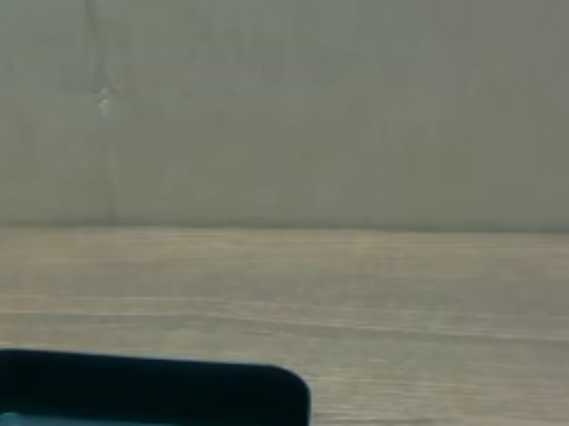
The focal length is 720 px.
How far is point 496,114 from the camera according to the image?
1.923ft

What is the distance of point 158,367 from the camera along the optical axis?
1.213 feet

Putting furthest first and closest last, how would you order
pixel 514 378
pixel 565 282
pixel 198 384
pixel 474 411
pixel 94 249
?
1. pixel 94 249
2. pixel 565 282
3. pixel 514 378
4. pixel 474 411
5. pixel 198 384

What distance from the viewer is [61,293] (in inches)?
20.56

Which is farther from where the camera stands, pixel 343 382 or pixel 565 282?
pixel 565 282

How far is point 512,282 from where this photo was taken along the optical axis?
1.783 ft

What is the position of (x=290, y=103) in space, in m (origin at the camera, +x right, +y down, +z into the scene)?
(0.002, -0.087, 0.590)

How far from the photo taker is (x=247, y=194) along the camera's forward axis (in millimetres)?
625

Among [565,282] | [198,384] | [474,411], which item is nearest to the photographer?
[198,384]

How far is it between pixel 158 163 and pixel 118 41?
107 millimetres

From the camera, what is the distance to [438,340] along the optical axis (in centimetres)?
47.2

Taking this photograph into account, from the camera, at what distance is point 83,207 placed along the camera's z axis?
2.089 feet

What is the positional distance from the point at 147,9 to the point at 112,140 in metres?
0.115

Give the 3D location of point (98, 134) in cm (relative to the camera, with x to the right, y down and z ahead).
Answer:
(-15.9, -6.8, 60.8)

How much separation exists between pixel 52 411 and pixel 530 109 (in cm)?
41.6

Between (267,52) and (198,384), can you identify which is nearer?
(198,384)

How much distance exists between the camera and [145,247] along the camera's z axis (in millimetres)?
598

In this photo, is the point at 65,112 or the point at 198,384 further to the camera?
the point at 65,112

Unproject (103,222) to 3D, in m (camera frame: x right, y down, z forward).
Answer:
(-0.165, 0.009, 0.642)

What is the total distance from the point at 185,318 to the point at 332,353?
0.348ft

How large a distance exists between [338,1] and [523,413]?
319mm

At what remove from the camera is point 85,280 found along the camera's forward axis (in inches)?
21.33

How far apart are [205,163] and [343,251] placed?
0.452 feet
